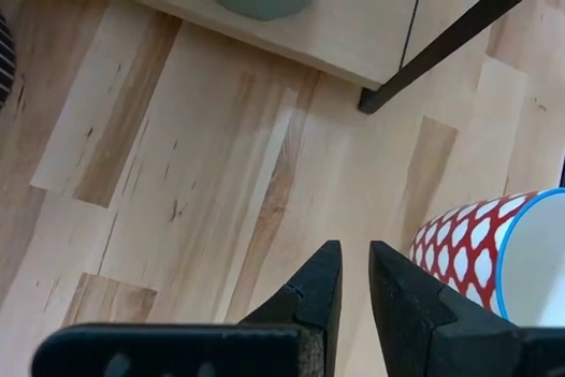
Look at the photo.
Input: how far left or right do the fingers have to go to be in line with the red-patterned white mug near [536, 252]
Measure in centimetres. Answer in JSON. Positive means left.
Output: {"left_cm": -11.4}
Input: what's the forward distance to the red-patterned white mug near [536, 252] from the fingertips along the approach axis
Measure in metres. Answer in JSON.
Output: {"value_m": 0.086}
